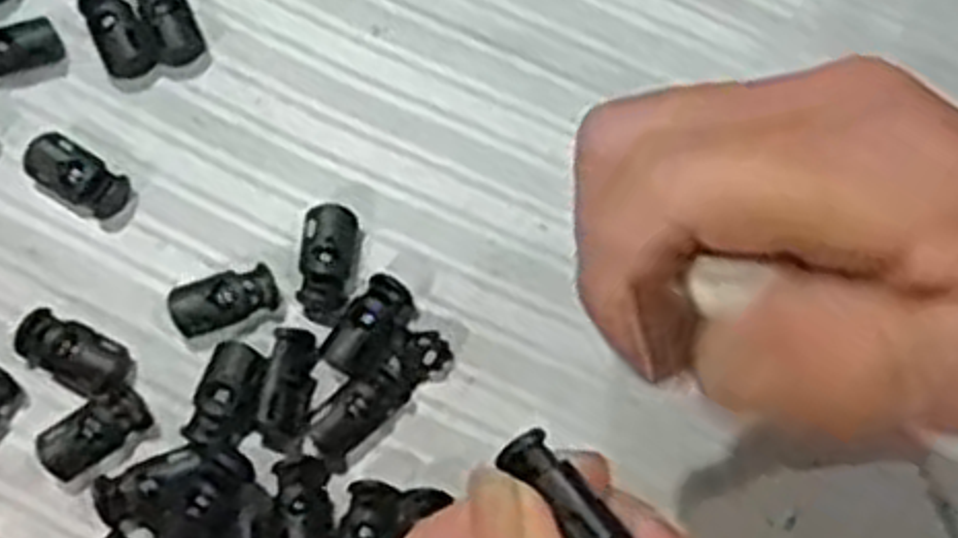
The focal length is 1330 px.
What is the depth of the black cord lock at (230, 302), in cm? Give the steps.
Edges: (170, 319), (276, 282)
Real size ~ 2.9 cm
Size in pixels = sqrt((276 - 170)**2 + (319 - 282)**2) = 112 px
Depth = focal length * real size / size in pixels = 1330 * 2.9 / 112 = 34.4 cm
